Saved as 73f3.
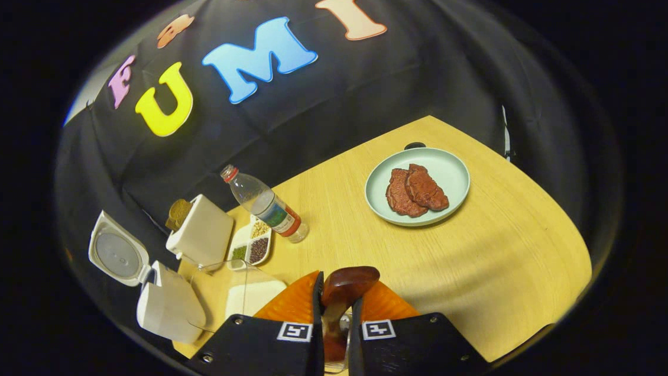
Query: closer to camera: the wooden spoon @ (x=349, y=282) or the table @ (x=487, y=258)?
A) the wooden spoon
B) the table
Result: A)
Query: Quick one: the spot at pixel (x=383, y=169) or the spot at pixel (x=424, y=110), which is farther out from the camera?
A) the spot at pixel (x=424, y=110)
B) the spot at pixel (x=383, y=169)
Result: A)
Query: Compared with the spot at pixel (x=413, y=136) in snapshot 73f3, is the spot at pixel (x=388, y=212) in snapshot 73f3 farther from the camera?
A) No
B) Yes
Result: A)
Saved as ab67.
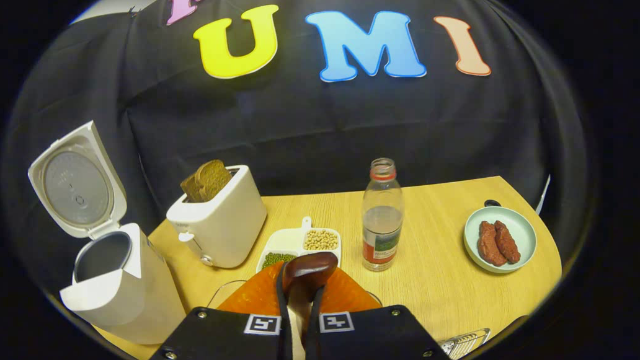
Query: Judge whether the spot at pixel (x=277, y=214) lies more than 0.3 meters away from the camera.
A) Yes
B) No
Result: A)
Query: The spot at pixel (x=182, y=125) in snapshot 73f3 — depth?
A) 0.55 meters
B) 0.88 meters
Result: A)
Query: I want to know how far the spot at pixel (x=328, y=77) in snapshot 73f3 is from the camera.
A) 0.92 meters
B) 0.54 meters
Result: B)
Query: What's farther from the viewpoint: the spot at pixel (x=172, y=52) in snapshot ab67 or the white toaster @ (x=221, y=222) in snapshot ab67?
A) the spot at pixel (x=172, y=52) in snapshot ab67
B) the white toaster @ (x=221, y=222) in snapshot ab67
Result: A)
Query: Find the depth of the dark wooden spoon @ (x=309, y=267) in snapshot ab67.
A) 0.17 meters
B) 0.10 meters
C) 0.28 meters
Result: B)
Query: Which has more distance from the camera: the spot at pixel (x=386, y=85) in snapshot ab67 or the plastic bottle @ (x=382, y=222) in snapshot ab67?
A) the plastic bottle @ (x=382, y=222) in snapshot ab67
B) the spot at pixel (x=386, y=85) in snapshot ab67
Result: B)
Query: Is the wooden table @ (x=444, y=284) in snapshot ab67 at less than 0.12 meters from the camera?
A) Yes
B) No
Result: B)
